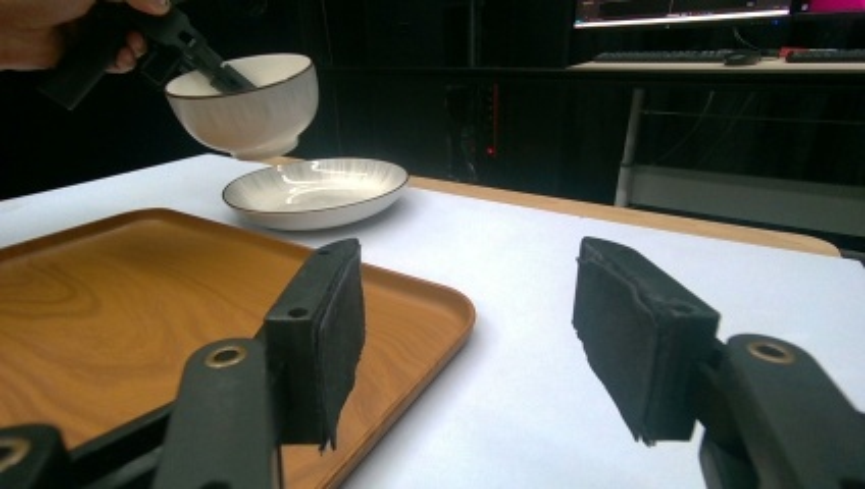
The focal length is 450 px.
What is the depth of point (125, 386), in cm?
22.2
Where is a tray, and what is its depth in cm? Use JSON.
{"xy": [92, 306], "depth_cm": 29.1}
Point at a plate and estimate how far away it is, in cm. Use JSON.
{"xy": [315, 190], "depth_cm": 50.0}
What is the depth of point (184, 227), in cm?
41.2
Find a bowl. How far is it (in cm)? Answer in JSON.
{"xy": [249, 100], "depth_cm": 33.4}
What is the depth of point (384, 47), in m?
1.553
